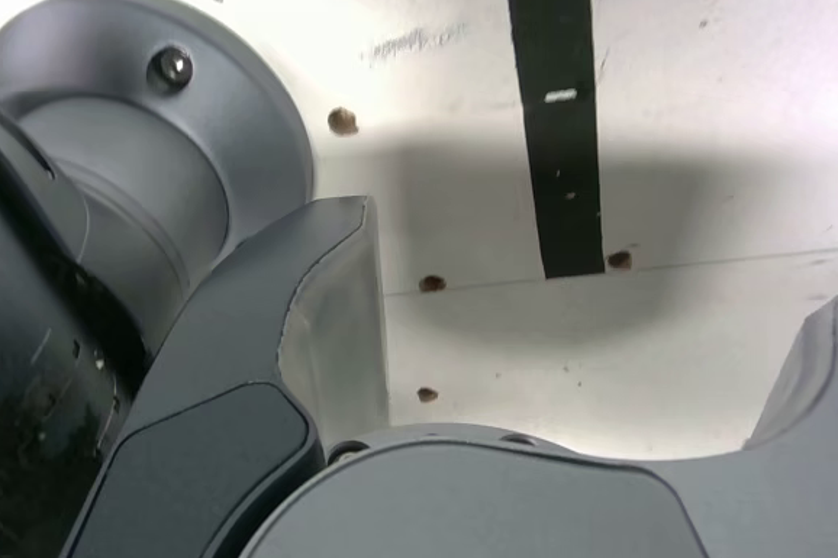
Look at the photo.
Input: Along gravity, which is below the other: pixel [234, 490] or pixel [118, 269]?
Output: Pixel [118, 269].
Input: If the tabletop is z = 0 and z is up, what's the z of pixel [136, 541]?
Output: 131mm.
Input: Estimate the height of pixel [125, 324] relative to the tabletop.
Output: 77mm.
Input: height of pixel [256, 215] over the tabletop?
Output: 19mm.
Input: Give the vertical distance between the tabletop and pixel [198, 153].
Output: 23mm.
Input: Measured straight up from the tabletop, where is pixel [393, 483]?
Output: 124mm.
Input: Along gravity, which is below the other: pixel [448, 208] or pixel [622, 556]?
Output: Pixel [448, 208].
